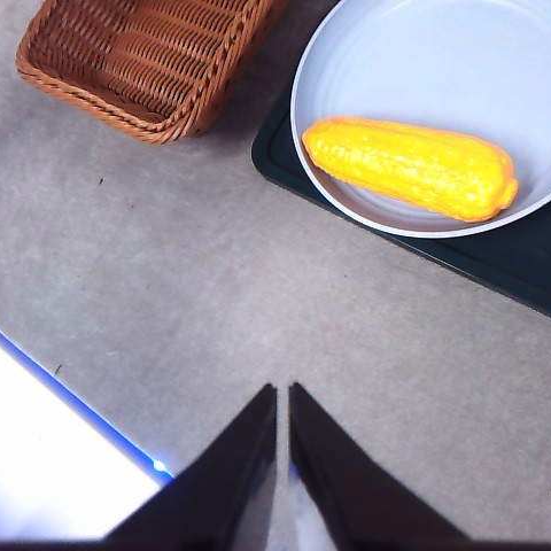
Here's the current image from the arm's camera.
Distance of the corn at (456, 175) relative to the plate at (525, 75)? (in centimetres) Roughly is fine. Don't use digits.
Ten centimetres
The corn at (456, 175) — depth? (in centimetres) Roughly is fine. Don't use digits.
Twenty-nine centimetres
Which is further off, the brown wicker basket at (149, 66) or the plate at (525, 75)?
The brown wicker basket
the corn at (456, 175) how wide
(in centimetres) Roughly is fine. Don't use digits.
Four centimetres
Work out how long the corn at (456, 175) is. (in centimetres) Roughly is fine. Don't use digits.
Thirteen centimetres
